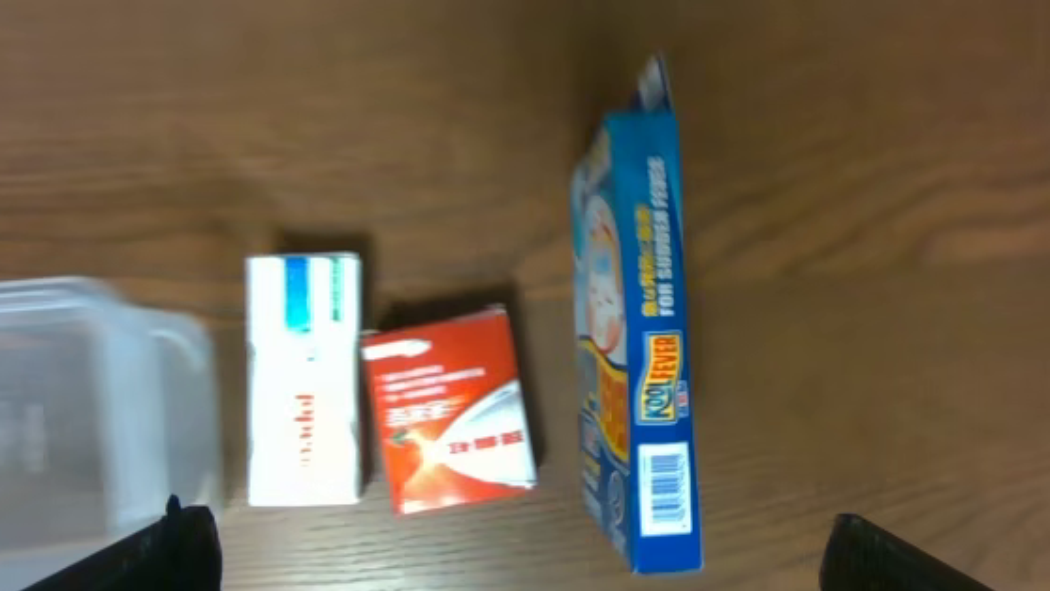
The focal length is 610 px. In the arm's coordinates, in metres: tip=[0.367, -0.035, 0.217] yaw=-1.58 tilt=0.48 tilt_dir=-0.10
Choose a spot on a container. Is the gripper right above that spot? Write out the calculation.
Container: pixel (70, 420)
Going straight down, the gripper lands at: (501, 430)
Gap right in the picture ≈ -0.223 m
Gap up in the picture ≈ 0.001 m
Picture right, in the arm's axes = (cos(yaw), sin(yaw)) = (cos(-1.58), sin(-1.58)) = (-0.009, -1.000)
Picture up, in the arm's axes = (-sin(yaw), cos(yaw)) = (1.000, -0.009)
Move = gap right × picture right + gap up × picture up = -0.223 × (-0.009, -1.000) + 0.001 × (1.000, -0.009) = (0.003, 0.223) m
New position = tip + move = (0.367, -0.035) + (0.003, 0.223) = (0.370, 0.188) m
Length of the move = √(0.003² + 0.223²) = 0.223 m
Lined up (within 0.02 m)? 0.223 ≥ 0.02, so no
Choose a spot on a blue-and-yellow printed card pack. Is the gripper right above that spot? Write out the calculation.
Blue-and-yellow printed card pack: pixel (631, 309)
Going straight down, the gripper lands at: (501, 430)
Gap right in the picture ≈ 0.046 m
Gap up in the picture ≈ 0.051 m
Picture right, in the arm's axes = (cos(yaw), sin(yaw)) = (cos(-1.58), sin(-1.58)) = (-0.009, -1.000)
Picture up, in the arm's axes = (-sin(yaw), cos(yaw)) = (1.000, -0.009)
Move = gap right × picture right + gap up × picture up = 0.046 × (-0.009, -1.000) + 0.051 × (1.000, -0.009) = (0.051, -0.046) m
New position = tip + move = (0.367, -0.035) + (0.051, -0.046) = (0.418, -0.081) m
Length of the move = √(0.051² + (-0.046)²) = 0.069 m
Lined up (within 0.02 m)? 0.069 ≥ 0.02, so no
